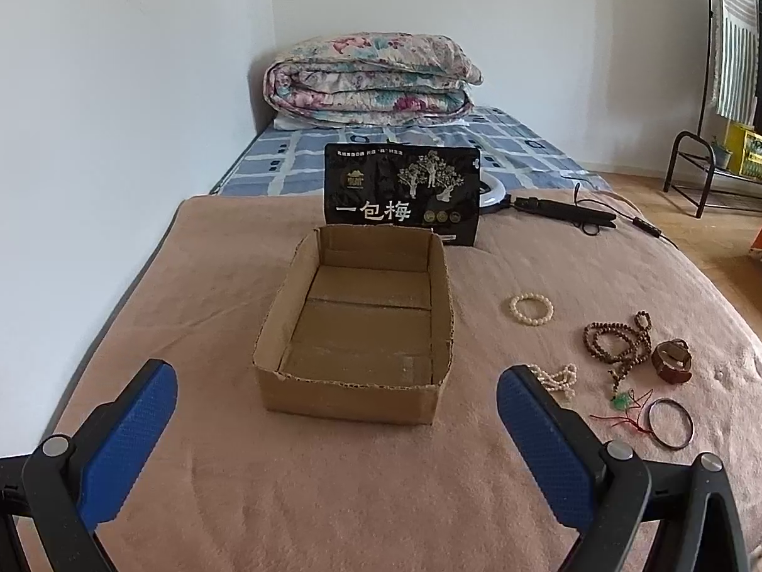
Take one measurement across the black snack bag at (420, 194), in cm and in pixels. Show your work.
Actual span: about 23.2 cm
Edges: (324, 189), (478, 197)
Span in pixels = sqrt((478 - 324)^2 + (197 - 189)^2) = 154 px
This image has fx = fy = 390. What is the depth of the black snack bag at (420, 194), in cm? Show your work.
Distance = focal length * actual span / span in pixels = 390 * 23.2 / 154 = 58.8 cm
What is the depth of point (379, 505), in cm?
26.1
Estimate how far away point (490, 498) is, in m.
0.253
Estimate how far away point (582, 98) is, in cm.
158.1
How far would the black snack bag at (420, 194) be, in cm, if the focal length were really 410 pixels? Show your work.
Distance = focal length * actual span / span in pixels = 410 * 23.2 / 154 = 61.8 cm
